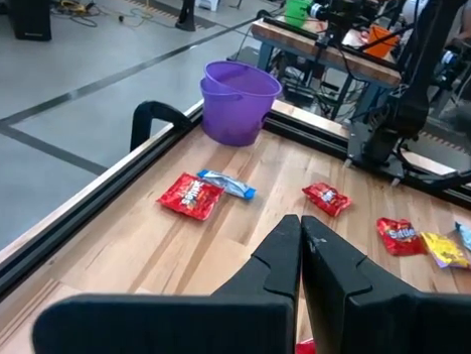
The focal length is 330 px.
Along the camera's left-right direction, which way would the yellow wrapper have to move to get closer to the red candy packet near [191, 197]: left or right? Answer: Left.
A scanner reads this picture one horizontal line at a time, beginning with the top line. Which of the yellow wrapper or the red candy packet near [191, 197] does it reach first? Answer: The red candy packet.
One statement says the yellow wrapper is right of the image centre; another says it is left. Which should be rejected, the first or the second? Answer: The second.
